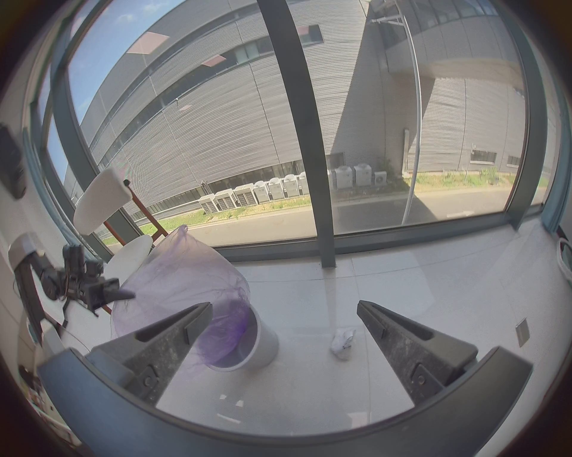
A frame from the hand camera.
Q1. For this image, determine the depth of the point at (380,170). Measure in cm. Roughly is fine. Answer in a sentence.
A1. The point at (380,170) is at a depth of 56 cm.

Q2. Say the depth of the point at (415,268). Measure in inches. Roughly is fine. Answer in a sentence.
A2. From where the picture was taken, the point at (415,268) is about 23 in away.

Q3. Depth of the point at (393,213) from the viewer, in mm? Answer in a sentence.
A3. The point at (393,213) has a depth from the camera of 678 mm.

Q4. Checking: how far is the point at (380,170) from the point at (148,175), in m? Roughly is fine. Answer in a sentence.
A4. The segment joining the point at (380,170) and the point at (148,175) has a length of 1.17 m.

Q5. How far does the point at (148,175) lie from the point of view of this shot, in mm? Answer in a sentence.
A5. The range from the camera to the point at (148,175) is 667 mm.

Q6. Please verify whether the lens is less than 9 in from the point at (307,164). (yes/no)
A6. No.

